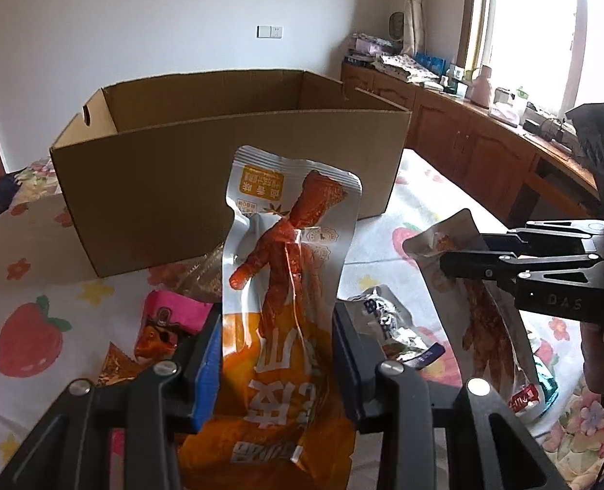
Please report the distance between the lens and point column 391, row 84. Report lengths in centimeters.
Its depth is about 155.3 centimeters.

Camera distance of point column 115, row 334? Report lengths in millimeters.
Point column 115, row 334 sits about 175 millimeters away.

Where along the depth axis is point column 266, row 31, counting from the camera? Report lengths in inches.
Estimated at 60.1 inches.

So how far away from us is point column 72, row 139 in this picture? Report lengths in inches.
Approximately 6.6 inches.

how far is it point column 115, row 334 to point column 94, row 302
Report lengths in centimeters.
About 4.0 centimeters apart.

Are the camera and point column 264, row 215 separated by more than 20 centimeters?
no

